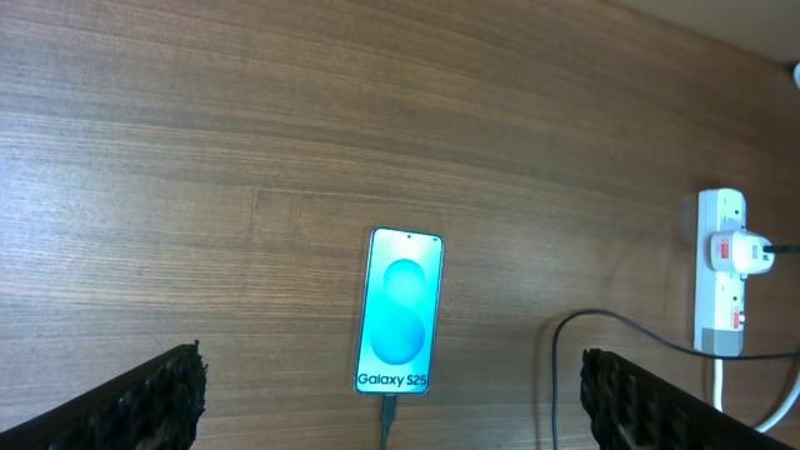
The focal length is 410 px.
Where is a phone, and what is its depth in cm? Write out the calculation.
Pixel: (406, 251)
Edges: (390, 393), (408, 232)
Size in the image = √((408 - 390)² + (393 - 232)²) = 162 px
Actual size ≈ 14.5 cm
Depth = focal length × actual size / size in the image = 410 × 14.5 / 162 = 36.7 cm
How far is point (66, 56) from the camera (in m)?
0.30
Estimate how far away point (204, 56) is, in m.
0.34
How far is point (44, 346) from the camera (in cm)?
28.5
